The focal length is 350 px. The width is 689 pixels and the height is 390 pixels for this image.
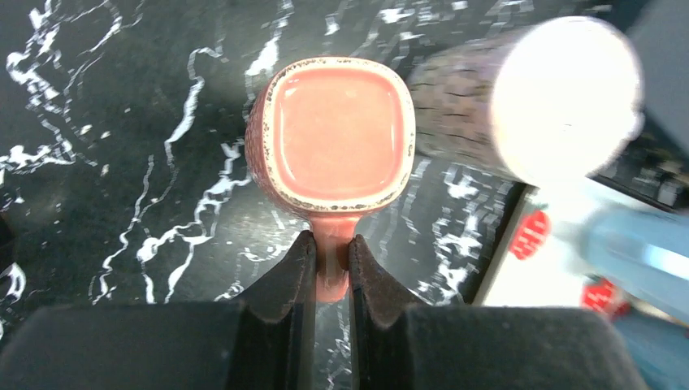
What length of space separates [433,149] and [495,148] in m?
0.08

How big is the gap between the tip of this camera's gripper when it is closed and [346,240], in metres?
0.02

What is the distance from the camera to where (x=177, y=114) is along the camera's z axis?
0.24 m

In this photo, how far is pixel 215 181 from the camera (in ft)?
0.85

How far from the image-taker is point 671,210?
36.4cm

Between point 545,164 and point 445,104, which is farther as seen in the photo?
point 445,104

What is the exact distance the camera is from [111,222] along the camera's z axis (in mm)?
248

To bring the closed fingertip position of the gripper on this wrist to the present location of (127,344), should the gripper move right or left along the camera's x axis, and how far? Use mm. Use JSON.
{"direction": "left", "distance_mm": 17}

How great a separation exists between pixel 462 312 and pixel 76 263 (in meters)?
0.30

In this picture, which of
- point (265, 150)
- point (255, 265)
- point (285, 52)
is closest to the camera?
point (265, 150)

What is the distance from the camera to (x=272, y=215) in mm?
274

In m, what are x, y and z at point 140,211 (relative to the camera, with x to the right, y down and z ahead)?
(-0.142, 0.009, 0.251)

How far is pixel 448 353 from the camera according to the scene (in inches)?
1.22

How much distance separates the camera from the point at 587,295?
0.37m

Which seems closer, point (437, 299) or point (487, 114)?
point (487, 114)

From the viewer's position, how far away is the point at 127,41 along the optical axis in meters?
0.22

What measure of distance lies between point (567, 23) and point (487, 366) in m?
0.19

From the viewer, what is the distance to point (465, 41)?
27.6 cm

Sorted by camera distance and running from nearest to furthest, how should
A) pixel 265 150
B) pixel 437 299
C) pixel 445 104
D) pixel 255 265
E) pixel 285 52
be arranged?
1. pixel 265 150
2. pixel 445 104
3. pixel 285 52
4. pixel 255 265
5. pixel 437 299

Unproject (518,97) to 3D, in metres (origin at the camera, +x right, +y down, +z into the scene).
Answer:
(0.088, -0.049, 0.170)

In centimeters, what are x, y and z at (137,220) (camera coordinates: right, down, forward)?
(-14.5, 1.6, 25.2)

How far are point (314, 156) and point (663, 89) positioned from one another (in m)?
0.32

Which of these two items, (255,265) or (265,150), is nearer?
(265,150)

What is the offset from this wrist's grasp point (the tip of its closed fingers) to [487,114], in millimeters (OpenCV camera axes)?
(78, -60, 27)

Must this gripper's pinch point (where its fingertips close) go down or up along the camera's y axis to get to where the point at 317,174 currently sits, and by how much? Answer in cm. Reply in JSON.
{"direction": "up", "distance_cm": 2.5}

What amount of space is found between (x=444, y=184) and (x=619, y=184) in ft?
0.63
